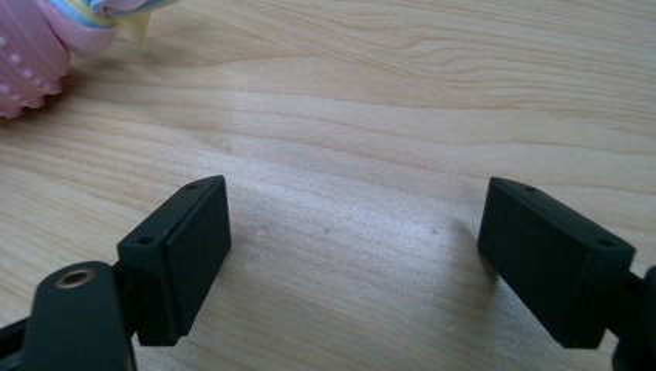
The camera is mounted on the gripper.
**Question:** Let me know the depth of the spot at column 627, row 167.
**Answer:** approx. 0.115 meters

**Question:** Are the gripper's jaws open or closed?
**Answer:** The gripper's jaws are open.

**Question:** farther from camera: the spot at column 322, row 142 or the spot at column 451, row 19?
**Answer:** the spot at column 451, row 19

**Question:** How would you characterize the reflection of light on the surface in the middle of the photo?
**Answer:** A soft, pale, diffuse glare.

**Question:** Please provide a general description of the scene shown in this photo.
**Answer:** The photo shows a light wooden surface with a visible grain, viewed from above a gripper. Two black gripper fingers enter from the lower left and lower right. Part of a pink, textured object with pastel blue and yellow portions appears in the upper left corner.

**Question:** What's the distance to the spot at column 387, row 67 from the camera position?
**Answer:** approx. 0.136 meters

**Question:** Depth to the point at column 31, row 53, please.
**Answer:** approx. 0.106 meters

